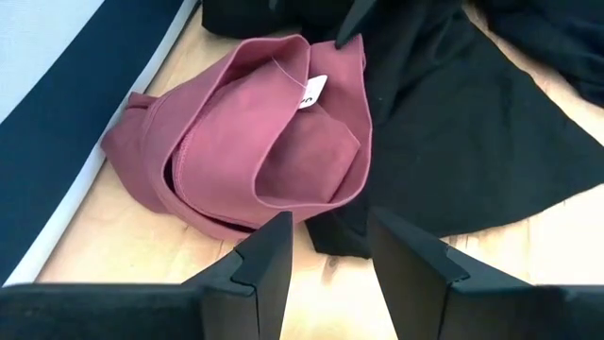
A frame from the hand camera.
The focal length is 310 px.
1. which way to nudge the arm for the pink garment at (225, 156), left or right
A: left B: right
A: left
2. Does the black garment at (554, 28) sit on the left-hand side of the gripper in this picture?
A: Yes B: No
B: No
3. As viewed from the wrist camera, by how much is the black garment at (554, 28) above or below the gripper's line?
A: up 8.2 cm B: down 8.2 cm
A: up 8.2 cm
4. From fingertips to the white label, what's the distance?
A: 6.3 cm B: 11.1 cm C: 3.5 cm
B: 11.1 cm
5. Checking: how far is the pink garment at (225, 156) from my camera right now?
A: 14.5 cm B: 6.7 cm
A: 14.5 cm
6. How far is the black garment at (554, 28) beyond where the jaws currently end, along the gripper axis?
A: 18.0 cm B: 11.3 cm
A: 18.0 cm
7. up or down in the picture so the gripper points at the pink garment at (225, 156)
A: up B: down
A: up
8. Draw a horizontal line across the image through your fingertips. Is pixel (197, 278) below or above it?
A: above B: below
B: below
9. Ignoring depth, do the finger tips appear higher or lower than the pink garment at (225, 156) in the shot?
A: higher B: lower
B: lower
